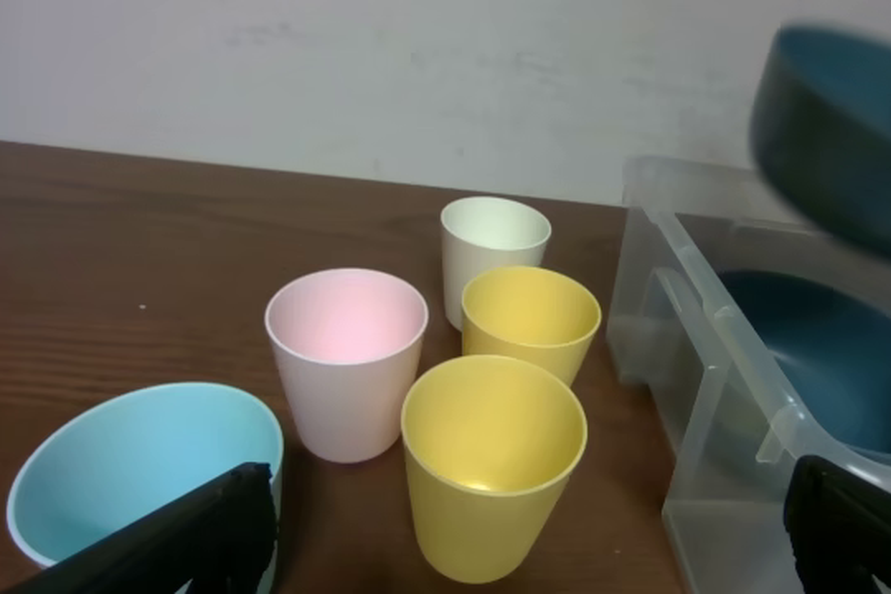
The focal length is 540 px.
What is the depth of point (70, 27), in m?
0.48
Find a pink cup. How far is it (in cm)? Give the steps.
Position in the image: (345, 319)
Opposite edges: (347, 269), (347, 461)
Apparent span = 461 - 269 = 192 px
True span: about 10.0 cm
Distance = focal length * true span / apparent span = 540 * 10.0 / 192 = 28.1 cm
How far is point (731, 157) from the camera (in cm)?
60.7
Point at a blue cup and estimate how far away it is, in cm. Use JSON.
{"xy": [162, 438], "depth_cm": 20.8}
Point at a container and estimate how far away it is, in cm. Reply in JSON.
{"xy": [741, 428], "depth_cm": 19.7}
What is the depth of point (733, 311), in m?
0.22
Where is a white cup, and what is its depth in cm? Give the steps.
Position in the image: (495, 230)
Opposite edges: (442, 264), (540, 260)
Apparent span = sqrt((540 - 442)^2 + (264 - 260)^2) = 98 px
True span: about 6.7 cm
Distance = focal length * true span / apparent span = 540 * 6.7 / 98 = 36.9 cm
